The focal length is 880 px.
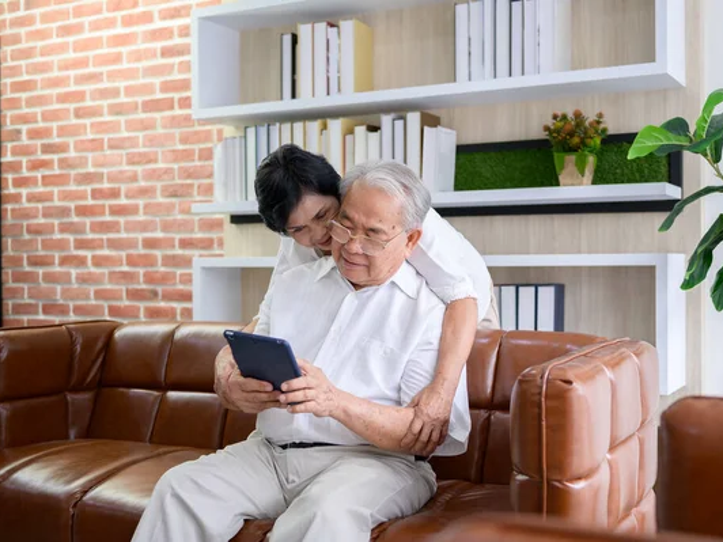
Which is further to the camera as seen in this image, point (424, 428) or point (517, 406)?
point (424, 428)

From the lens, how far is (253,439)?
2233mm

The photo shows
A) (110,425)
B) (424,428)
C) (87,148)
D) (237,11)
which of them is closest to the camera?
(424,428)

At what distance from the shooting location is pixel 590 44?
10.3 feet

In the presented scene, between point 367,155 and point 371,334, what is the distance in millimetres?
1390

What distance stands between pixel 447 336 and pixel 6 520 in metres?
1.38

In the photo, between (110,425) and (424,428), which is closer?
(424,428)

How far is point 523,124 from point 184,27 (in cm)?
195

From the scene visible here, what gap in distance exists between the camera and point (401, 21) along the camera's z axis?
354 cm

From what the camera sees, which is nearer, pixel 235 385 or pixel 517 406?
pixel 517 406

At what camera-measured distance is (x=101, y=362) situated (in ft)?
10.2

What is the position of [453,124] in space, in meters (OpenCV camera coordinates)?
(0.36, -0.57, 3.43)

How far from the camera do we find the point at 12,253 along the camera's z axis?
491cm

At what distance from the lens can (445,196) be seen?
3.21 meters

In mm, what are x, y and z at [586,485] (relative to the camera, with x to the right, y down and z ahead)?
(411, 392, 1603)

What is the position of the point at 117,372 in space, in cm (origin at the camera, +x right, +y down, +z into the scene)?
(-84, 35, 304)

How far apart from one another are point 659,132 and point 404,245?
34.6 inches

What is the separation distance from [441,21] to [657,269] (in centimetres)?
132

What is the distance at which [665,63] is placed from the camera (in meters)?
2.78

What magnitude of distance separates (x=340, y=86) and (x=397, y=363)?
1666mm

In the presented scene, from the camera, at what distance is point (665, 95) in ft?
10.0

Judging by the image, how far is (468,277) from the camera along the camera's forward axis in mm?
2205

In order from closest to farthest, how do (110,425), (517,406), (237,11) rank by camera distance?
(517,406)
(110,425)
(237,11)
